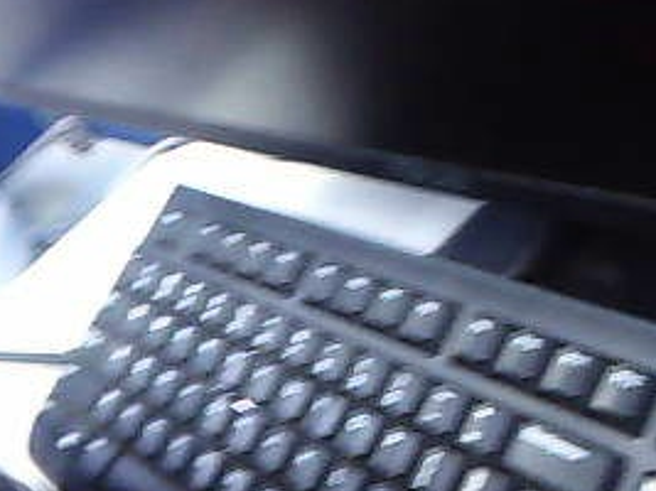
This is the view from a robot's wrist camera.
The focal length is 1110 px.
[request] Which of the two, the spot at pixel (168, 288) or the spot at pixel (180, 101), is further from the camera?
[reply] the spot at pixel (168, 288)
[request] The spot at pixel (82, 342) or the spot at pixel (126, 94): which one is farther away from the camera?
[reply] the spot at pixel (82, 342)
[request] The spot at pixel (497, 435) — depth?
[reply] roughly 36.7cm
